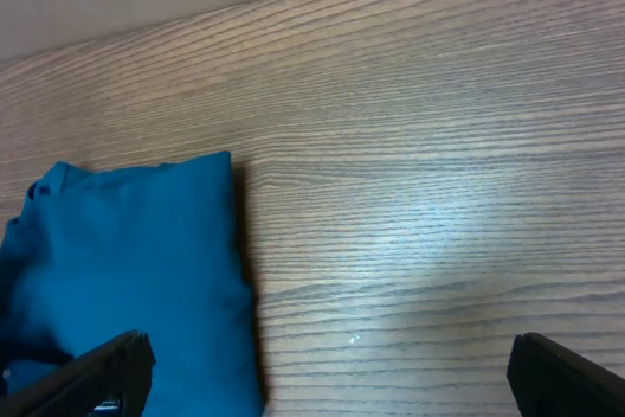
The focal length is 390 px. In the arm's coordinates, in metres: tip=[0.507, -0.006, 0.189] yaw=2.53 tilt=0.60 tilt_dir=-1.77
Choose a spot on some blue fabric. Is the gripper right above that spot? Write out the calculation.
Blue fabric: at (118, 256)
Spot straight below the gripper: (401, 290)
Offset right in the image ≈ -0.209 m
Offset up in the image ≈ 0.022 m
Image right, in the arm's axes = (cos(yaw), sin(yaw)) = (cos(2.53), sin(2.53)) = (-0.819, 0.574)
Image up, in the arm's axes = (-sin(yaw), cos(yaw)) = (-0.574, -0.819)
Move = offset right × image right + offset up × image up = -0.209 × (-0.819, 0.574) + 0.022 × (-0.574, -0.819) = (0.159, -0.138) m
New position = tip + move = (0.507, -0.006) + (0.159, -0.138) = (0.666, -0.144) m
Distance to move = √(0.159² + (-0.138)²) = 0.211 m
Lined up (within 0.02 m)? 0.211 ≥ 0.02, so no
